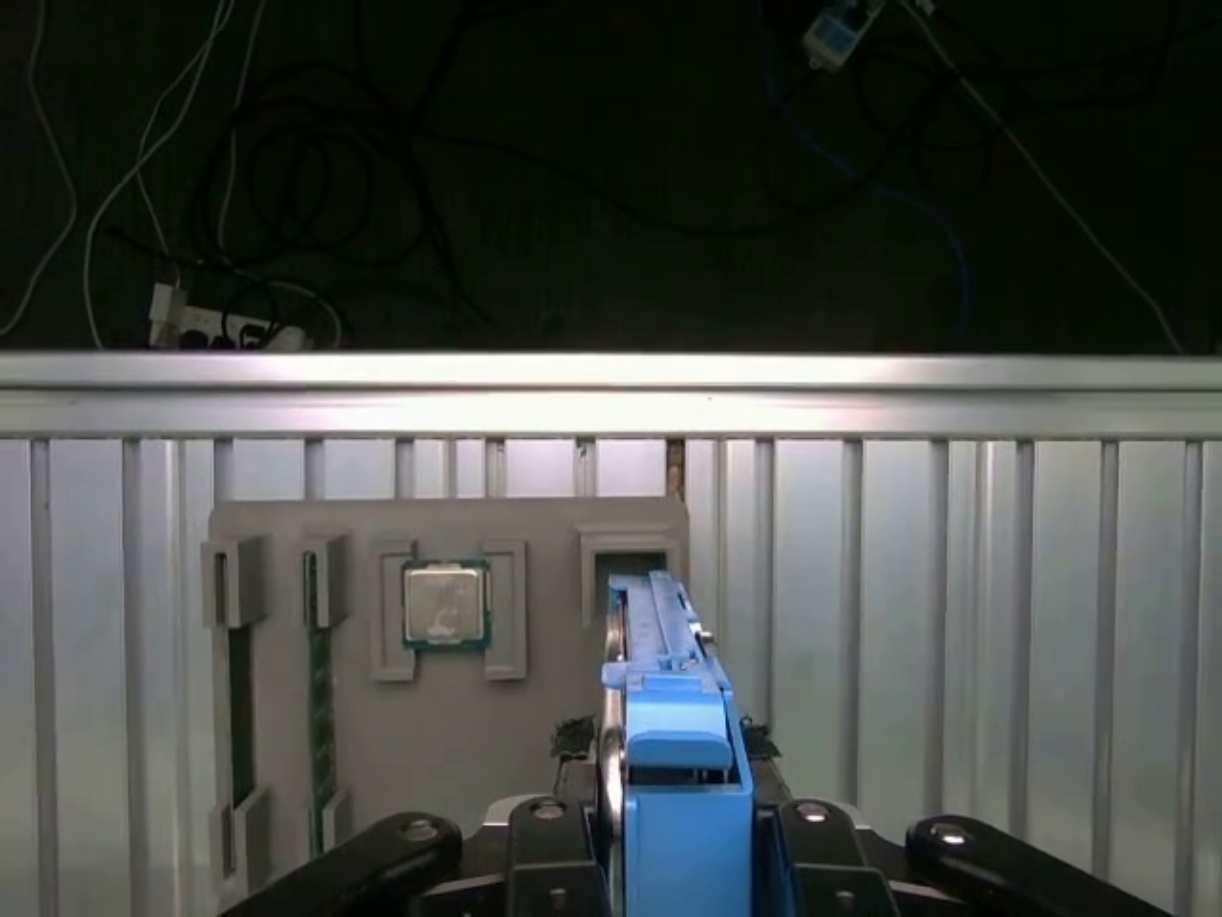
[request] If a person looks straight into the lens, is the disk on their right side relative to the processor chip located at (443, 608)?
[reply] no
[request] If the processor chip located at (443, 608) is to end up where the disk is now, must it go right or left in the camera view?
[reply] right
[request] Which of the disk or the processor chip located at (443, 608) would a ball rolled straight from the camera at constant speed hit first, if aimed at each in turn?
[reply] the disk
[request] After exchanging the positions of the disk and the processor chip located at (443, 608), would the camera see the processor chip located at (443, 608) as the nearer of the two?
[reply] yes
